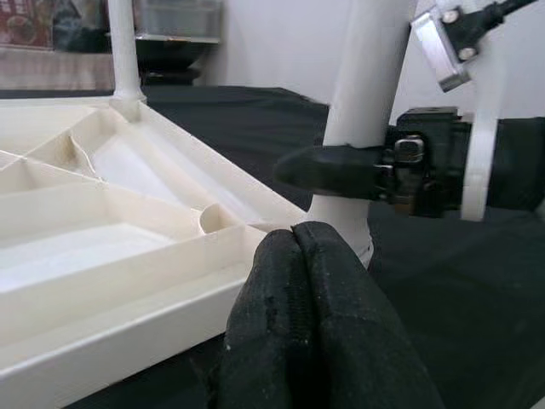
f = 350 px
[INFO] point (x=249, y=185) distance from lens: 11.2 inches
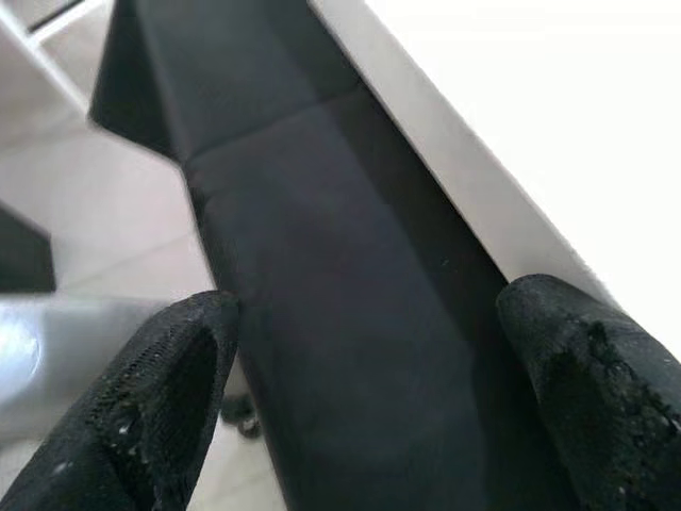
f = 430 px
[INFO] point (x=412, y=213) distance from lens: 5.5 inches
